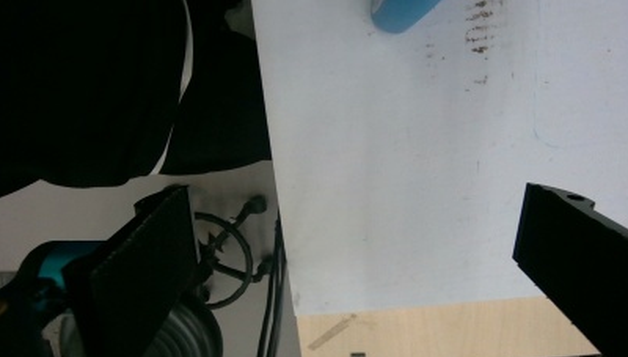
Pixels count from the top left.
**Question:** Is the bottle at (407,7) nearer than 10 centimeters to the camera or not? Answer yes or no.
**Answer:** no

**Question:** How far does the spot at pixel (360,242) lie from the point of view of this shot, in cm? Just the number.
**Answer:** 42.5

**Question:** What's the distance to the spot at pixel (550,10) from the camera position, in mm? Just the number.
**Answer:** 352

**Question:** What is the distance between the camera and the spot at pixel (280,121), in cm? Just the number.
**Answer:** 38.7

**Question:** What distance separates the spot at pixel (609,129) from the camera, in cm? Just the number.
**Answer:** 38.3

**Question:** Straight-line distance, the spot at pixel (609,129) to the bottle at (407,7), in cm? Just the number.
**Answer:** 30.2

